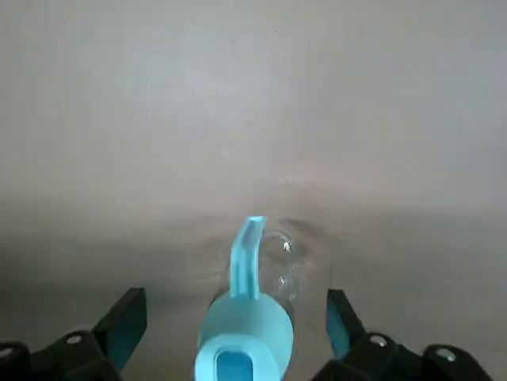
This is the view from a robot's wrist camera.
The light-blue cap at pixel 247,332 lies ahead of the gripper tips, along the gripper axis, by 3 cm.
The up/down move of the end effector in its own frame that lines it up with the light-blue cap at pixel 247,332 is 4 cm down.
